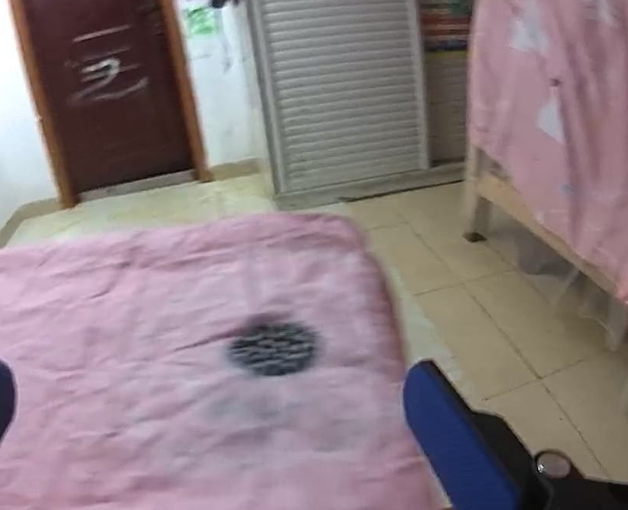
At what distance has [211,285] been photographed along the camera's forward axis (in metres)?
0.33

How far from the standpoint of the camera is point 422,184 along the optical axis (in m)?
2.32

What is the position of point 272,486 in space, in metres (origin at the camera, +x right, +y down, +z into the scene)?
(-0.014, 0.099, 0.186)

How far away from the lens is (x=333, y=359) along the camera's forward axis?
0.26 meters

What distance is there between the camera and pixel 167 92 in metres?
2.47

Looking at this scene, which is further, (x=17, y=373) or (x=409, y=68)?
(x=409, y=68)

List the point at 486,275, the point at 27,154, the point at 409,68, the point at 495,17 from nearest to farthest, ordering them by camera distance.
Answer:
the point at 495,17 → the point at 486,275 → the point at 409,68 → the point at 27,154

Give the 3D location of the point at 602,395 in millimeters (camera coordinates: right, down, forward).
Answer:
(816, 378, 1092)

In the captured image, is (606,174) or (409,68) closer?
(606,174)

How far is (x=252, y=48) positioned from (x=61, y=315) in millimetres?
1790

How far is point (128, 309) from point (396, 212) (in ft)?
6.19

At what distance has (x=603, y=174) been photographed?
111.7 cm

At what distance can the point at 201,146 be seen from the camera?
2.58 m

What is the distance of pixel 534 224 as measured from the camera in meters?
1.42

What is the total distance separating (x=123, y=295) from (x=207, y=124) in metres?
2.41

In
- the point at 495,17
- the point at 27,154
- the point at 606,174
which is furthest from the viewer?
the point at 27,154

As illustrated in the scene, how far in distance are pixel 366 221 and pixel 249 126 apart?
90.8cm

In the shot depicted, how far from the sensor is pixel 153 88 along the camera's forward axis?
2442 mm

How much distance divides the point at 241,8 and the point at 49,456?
1.95 m

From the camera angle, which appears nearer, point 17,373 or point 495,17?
point 17,373

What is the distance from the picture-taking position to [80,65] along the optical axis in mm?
2263

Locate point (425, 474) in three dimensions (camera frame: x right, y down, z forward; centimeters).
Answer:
(5.3, 9.6, 19.2)

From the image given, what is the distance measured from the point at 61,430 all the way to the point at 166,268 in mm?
161
